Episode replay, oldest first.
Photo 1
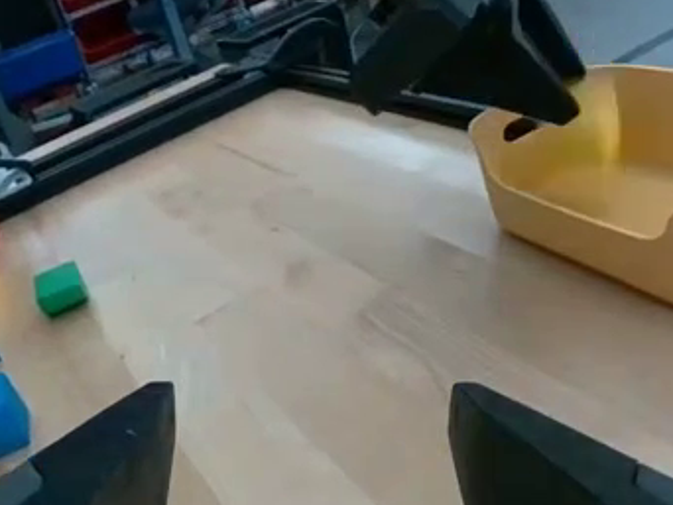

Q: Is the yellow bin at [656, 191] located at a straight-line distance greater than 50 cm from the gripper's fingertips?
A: nope
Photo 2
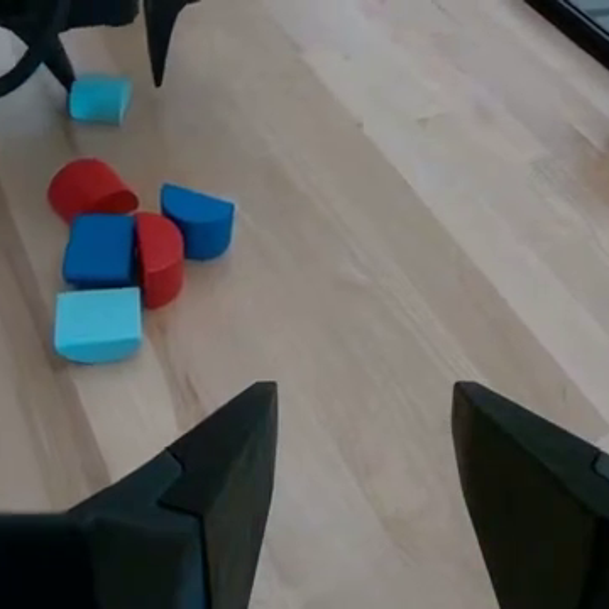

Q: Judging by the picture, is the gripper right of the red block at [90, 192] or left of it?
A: right
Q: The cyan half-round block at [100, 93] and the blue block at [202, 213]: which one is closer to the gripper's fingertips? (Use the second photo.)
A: the blue block
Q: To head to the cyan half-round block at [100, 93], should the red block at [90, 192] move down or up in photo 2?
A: up
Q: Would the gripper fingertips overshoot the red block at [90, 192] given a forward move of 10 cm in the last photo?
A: nope
